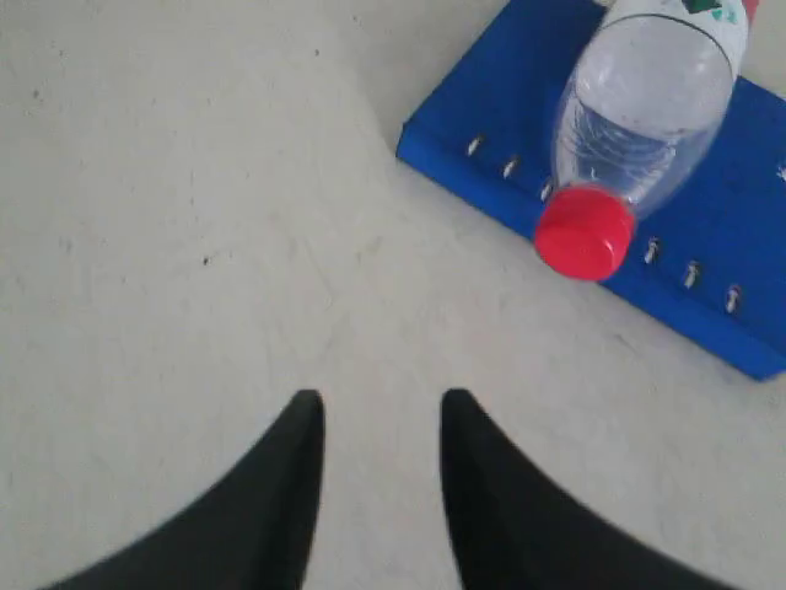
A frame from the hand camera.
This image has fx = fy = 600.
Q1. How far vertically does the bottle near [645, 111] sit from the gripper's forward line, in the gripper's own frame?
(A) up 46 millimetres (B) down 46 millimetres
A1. A

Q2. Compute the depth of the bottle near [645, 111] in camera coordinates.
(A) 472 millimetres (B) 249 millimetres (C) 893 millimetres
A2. B

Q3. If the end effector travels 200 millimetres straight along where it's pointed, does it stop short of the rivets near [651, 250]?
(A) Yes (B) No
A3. B

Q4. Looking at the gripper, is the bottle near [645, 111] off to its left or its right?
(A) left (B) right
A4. B

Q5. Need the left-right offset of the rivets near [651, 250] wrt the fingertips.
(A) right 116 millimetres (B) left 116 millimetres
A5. A

